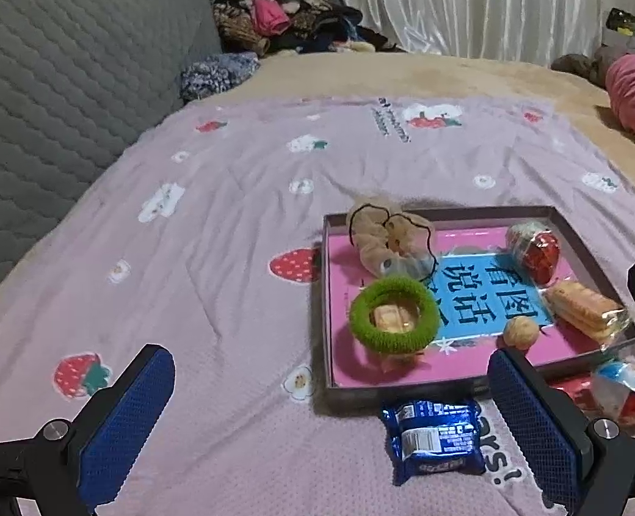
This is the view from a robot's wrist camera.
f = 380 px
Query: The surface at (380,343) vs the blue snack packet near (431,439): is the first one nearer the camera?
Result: Nope.
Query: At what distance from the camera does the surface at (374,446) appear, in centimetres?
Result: About 25.8 centimetres from the camera.
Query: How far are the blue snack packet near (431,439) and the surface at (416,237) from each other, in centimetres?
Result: Looks like 21.3 centimetres.
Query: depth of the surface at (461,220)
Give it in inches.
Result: Estimated at 17.2 inches.
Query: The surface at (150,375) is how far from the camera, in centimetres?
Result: Approximately 9.6 centimetres.
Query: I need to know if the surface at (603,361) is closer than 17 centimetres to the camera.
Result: Nope.
